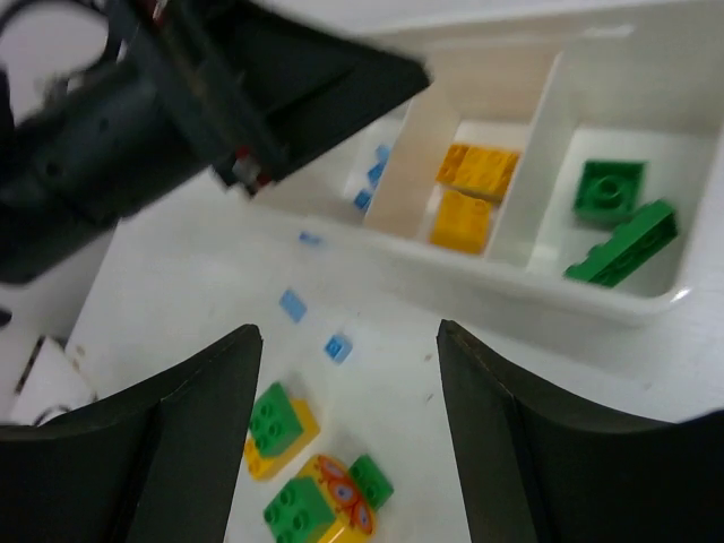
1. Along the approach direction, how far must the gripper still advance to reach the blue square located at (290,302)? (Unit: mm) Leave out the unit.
155
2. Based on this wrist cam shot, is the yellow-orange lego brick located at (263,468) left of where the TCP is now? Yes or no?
Yes.
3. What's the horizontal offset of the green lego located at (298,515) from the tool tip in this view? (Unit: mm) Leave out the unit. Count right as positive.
-32
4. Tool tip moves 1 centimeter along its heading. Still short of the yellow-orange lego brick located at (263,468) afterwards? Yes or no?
Yes.
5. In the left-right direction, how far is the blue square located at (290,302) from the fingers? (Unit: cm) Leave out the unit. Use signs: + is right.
-5.9
